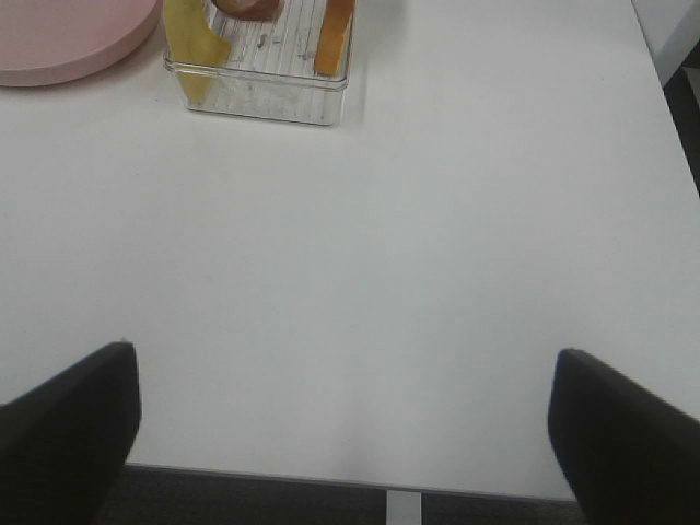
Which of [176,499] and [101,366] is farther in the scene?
[176,499]

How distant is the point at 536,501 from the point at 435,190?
21.1cm

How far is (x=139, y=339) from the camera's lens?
0.330 metres

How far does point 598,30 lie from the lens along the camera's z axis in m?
0.518

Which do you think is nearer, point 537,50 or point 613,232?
point 613,232

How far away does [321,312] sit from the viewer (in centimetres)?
34.8

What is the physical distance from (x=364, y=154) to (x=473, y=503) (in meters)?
0.247

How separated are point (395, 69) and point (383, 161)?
10.1cm

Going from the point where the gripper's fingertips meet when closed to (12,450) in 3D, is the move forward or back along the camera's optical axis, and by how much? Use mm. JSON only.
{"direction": "back", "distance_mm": 45}

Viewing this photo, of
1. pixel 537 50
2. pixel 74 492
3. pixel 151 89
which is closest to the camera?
pixel 74 492

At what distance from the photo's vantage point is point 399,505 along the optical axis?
0.980ft

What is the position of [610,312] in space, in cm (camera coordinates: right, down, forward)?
(17.3, 4.6, 36.6)

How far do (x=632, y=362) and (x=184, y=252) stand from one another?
0.973 feet

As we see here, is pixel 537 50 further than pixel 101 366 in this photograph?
Yes

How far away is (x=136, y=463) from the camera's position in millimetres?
296

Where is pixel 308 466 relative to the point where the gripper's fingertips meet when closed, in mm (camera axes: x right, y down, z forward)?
(-23, 91, 181)

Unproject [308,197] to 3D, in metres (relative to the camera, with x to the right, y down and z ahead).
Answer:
(-0.030, -0.033, 0.393)

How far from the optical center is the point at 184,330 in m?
0.334

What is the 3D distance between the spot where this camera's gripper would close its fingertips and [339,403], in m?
0.209

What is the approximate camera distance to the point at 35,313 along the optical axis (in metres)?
0.333

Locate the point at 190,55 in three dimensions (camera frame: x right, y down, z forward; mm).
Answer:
(-121, -142, 417)

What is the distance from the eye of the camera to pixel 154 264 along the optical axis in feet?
1.167

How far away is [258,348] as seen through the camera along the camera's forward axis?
33.3 centimetres

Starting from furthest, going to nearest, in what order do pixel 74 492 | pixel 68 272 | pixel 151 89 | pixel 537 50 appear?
1. pixel 537 50
2. pixel 151 89
3. pixel 68 272
4. pixel 74 492

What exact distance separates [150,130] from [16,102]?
4.05 inches

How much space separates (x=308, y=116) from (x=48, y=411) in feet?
1.182

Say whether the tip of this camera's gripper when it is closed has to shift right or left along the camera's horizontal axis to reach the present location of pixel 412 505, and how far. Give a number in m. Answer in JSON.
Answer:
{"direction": "right", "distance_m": 0.034}
